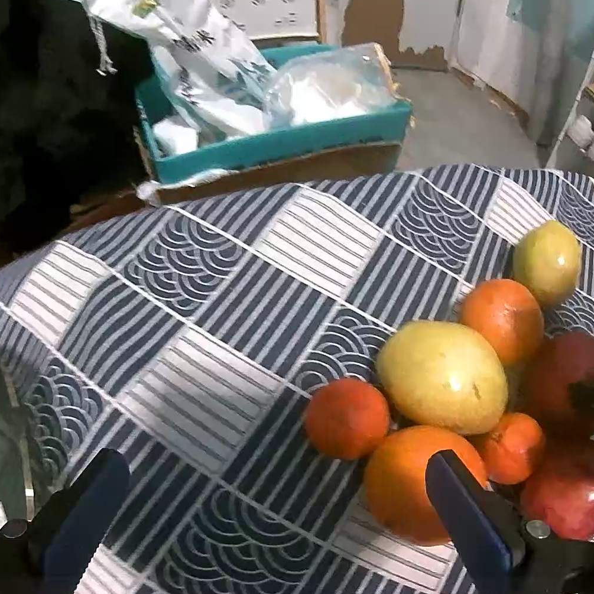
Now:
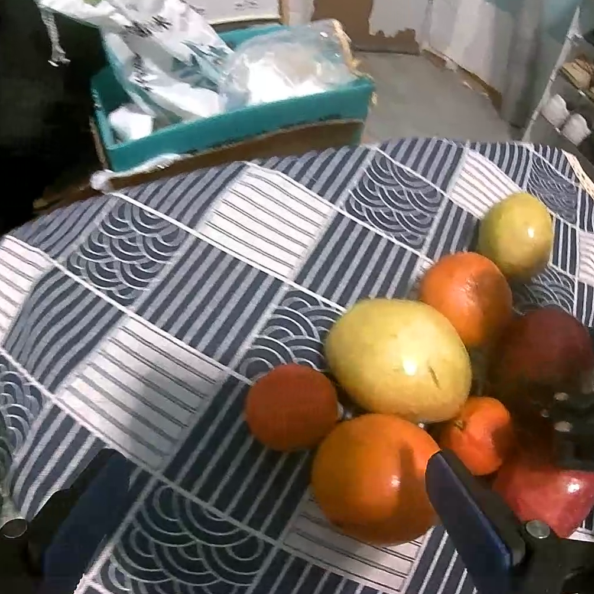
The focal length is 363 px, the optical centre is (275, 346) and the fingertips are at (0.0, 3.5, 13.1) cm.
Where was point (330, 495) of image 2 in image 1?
[380, 500]
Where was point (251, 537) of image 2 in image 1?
[302, 538]
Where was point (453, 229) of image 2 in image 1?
[489, 254]
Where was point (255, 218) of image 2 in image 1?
[308, 238]
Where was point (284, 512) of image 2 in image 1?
[334, 515]
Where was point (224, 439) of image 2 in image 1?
[280, 447]
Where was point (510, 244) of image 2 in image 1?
[542, 272]
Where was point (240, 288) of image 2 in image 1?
[295, 305]
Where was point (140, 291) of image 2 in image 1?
[199, 303]
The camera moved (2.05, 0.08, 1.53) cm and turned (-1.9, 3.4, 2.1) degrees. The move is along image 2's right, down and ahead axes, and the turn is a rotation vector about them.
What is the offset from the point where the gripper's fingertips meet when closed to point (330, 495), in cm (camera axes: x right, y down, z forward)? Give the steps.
Match in image 1: (380, 500)
Lens distortion: too large to triangulate
Estimated depth ~ 14.3 cm
Right of the camera ~ 2.3 cm
Down from the camera ~ 6.3 cm
From the fingertips = (right, down, depth) - fingertips = (2.3, 6.3, 14.3) - (0.0, 3.5, 13.1) = (2.3, 2.8, 1.2) cm
Would the fingertips close on that exact spot? no
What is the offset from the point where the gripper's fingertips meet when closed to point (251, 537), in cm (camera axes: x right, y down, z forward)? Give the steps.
Match in image 1: (302, 538)
Lens distortion: too large to triangulate
Estimated depth ~ 17.1 cm
Right of the camera ~ -1.3 cm
Down from the camera ~ 10.0 cm
From the fingertips = (right, down, depth) - fingertips = (-1.3, 10.0, 17.1) - (0.0, 3.5, 13.1) = (-1.3, 6.5, 4.0) cm
Would the fingertips close on that exact spot? no
